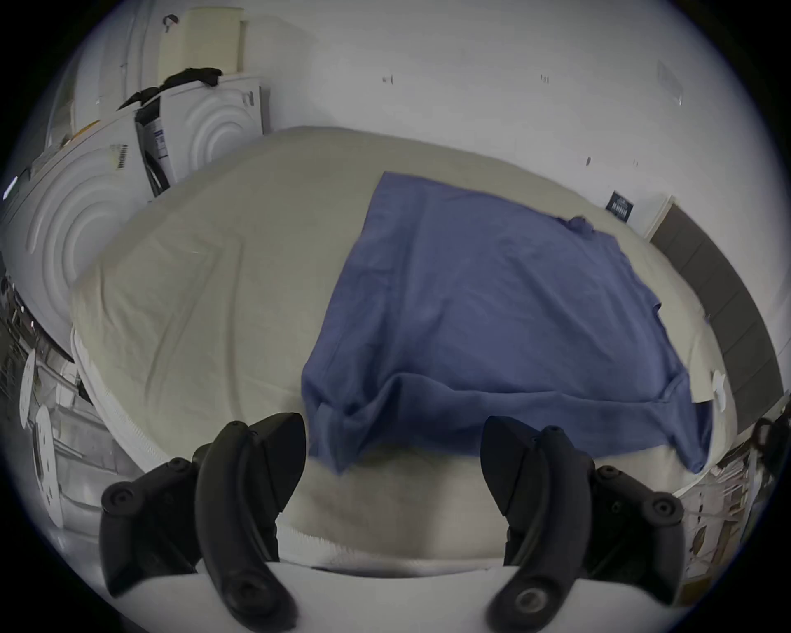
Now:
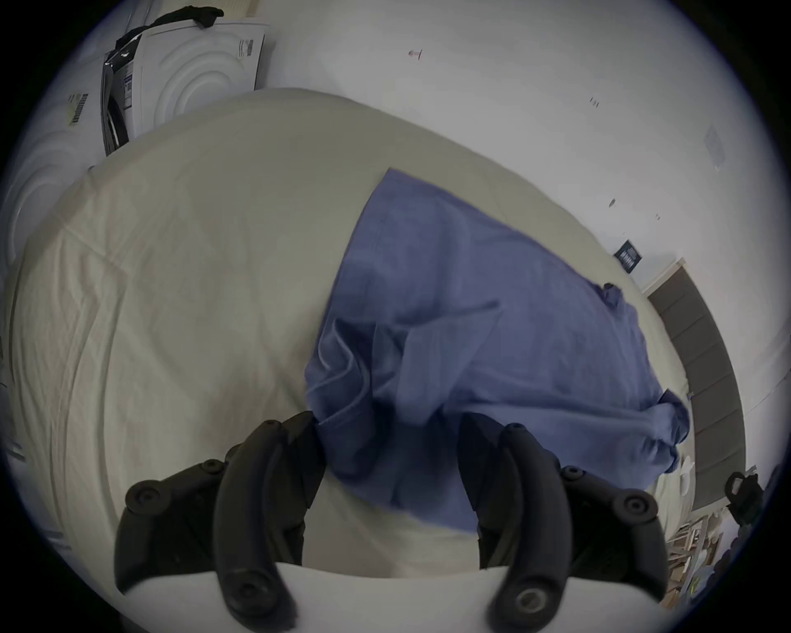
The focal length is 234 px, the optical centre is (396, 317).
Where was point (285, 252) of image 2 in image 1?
[339, 214]
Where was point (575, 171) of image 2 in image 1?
[547, 140]
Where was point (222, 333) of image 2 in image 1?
[316, 244]
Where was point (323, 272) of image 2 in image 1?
[361, 219]
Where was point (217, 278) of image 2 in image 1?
[307, 227]
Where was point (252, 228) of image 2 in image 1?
[318, 208]
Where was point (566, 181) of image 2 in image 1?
[542, 150]
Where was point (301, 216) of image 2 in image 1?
[342, 200]
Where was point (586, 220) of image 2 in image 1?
[570, 181]
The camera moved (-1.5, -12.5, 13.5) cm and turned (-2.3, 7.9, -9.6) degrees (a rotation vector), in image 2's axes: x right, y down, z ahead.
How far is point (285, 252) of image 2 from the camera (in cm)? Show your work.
In image 1: (339, 214)
Lens distortion: too large to triangulate
Depth ≈ 15.0 cm
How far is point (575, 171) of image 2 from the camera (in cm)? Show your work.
In image 1: (547, 140)
Lens distortion: too large to triangulate
Depth ≈ 62.6 cm
